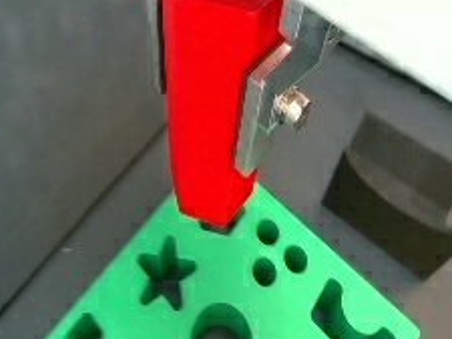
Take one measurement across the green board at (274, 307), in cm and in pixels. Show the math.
Actual size ~ 28.1 cm
Edge pixels: (73, 307), (394, 307)
Size in pixels = 394 - 73 = 321 px
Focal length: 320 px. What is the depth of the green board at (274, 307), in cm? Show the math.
Distance = focal length * actual size / size in pixels = 320 * 28.1 / 321 = 28.0 cm
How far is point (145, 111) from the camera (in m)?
0.41
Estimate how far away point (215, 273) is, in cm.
28.9
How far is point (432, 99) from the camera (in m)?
0.45
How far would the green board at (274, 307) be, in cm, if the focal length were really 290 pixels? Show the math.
Distance = focal length * actual size / size in pixels = 290 * 28.1 / 321 = 25.4 cm
